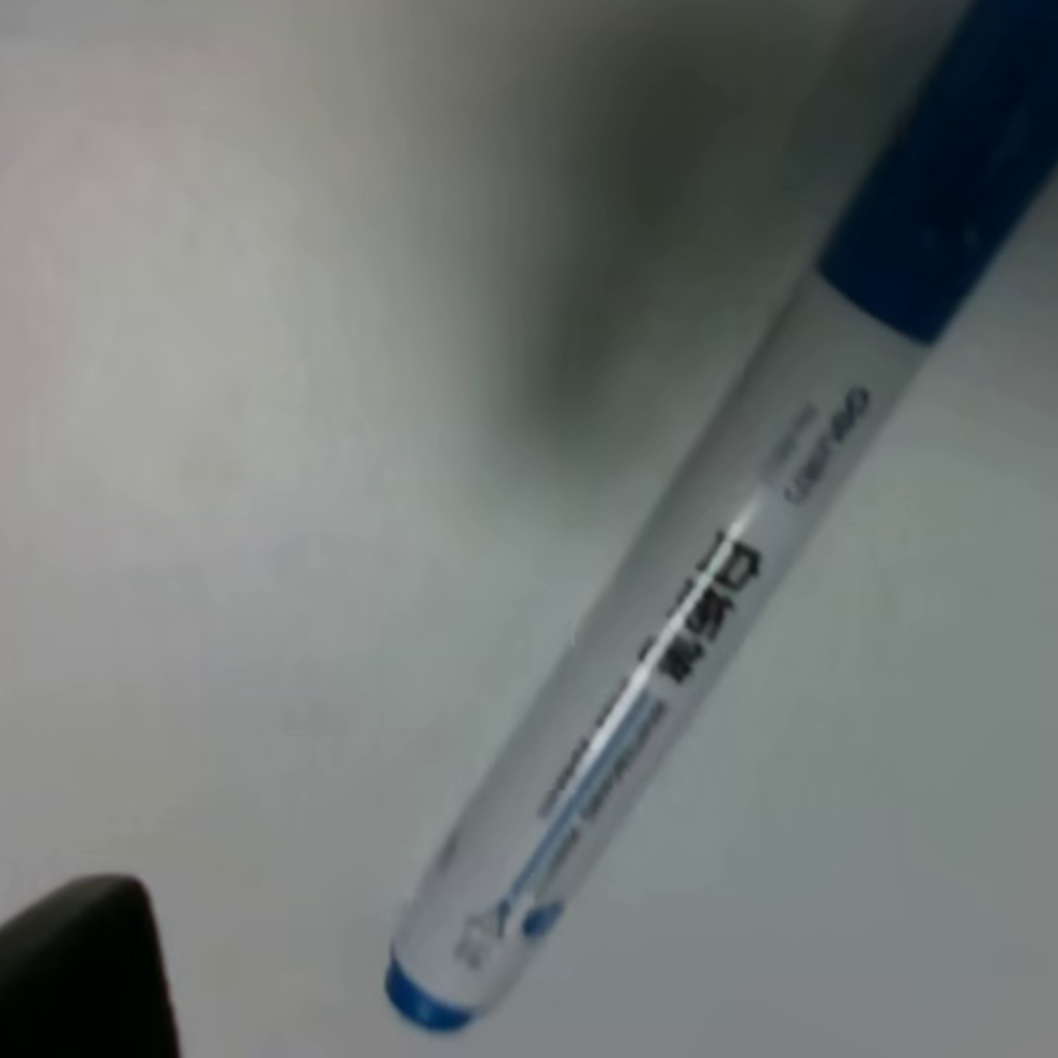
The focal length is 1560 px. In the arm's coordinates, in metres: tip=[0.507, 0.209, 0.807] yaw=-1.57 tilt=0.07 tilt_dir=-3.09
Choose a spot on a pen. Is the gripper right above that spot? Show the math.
Pen: pixel (711, 557)
Spot straight below the gripper: (774, 627)
Offset right in the image ~ -0.007 m
Offset up in the image ~ 0.010 m
Image right, in the arm's axes = (cos(yaw), sin(yaw)) = (cos(-1.57), sin(-1.57)) = (0.001, -1.000)
Image up, in the arm's axes = (-sin(yaw), cos(yaw)) = (1.000, 0.001)
Move = offset right * image right + offset up * image up = -0.007 * (0.001, -1.000) + 0.010 * (1.000, 0.001) = (0.010, 0.007) m
Goal = tip + move = (0.507, 0.209) + (0.010, 0.007) = (0.517, 0.216) m
Distance to move = sqrt(0.010**2 + 0.007**2) = 0.012 m
Lined up (within 0.02 m)? 0.012 < 0.02, so yes
